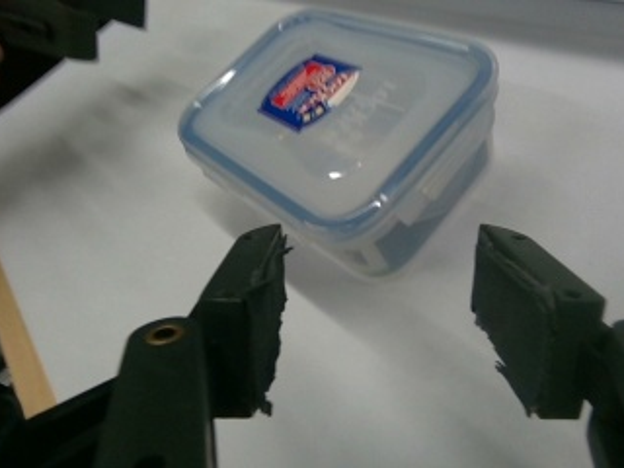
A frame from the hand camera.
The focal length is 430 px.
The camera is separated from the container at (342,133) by 15.0 centimetres.
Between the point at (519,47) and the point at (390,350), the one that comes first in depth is the point at (390,350).
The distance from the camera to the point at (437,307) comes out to 15.7 centimetres.
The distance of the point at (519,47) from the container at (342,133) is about 12.3 centimetres.
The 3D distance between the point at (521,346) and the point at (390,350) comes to 8.3 centimetres.
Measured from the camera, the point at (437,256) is 16.8 centimetres away.
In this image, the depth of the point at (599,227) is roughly 14.5 centimetres.
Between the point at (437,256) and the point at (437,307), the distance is 2.2 centimetres.
